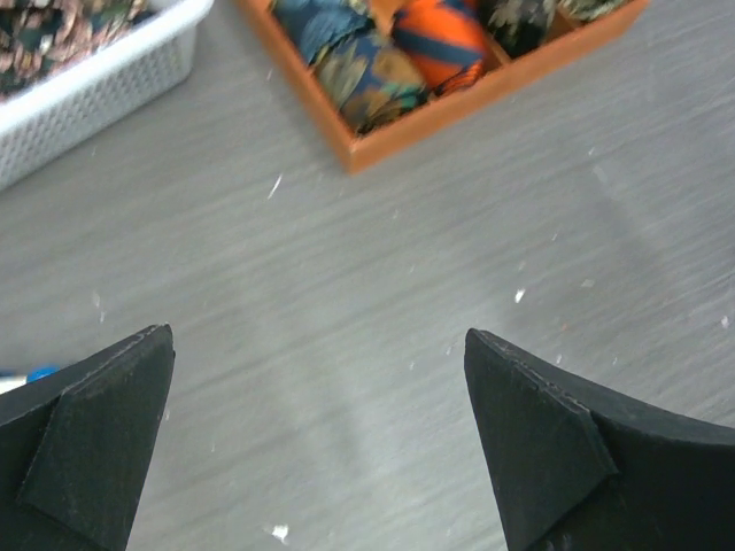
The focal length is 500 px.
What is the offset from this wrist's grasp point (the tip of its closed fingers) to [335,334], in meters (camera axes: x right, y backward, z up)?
(-0.013, -0.274, -0.032)

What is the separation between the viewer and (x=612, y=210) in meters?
0.49

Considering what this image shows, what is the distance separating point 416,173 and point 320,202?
95 millimetres

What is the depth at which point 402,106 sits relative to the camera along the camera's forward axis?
42.7 centimetres

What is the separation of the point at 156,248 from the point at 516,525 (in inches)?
15.44

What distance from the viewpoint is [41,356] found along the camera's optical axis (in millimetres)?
388

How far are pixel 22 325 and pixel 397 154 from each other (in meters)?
0.37

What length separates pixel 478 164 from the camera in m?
0.49

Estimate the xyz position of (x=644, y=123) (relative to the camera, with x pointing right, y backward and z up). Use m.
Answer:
(0.278, -0.523, 0.153)

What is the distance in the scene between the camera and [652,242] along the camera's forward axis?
18.97 inches

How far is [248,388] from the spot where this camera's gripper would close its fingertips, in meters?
0.28

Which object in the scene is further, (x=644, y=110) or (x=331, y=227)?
(x=644, y=110)

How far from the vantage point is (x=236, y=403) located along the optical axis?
0.40 metres

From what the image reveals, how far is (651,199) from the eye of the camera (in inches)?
19.53

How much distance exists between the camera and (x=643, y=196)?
0.50 metres

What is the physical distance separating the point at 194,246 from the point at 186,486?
200mm

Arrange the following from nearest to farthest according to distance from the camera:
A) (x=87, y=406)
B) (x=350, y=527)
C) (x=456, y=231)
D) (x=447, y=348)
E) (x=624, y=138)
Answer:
(x=87, y=406)
(x=350, y=527)
(x=447, y=348)
(x=456, y=231)
(x=624, y=138)

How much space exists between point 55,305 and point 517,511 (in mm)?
418

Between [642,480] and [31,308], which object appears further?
[31,308]

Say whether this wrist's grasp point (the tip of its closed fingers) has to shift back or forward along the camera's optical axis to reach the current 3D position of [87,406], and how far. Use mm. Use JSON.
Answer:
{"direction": "back", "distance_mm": 58}

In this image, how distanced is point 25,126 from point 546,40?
1.588ft

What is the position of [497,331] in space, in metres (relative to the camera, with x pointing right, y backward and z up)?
(0.111, -0.440, -0.048)

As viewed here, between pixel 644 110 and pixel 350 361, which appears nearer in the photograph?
pixel 350 361

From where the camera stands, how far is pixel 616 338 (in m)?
0.45

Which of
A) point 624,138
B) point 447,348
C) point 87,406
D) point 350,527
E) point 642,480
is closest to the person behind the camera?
point 642,480

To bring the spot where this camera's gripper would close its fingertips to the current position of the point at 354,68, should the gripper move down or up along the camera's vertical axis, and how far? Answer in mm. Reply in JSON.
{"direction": "up", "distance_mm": 192}

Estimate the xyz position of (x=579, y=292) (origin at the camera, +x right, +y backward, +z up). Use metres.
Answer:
(0.188, -0.459, -0.015)
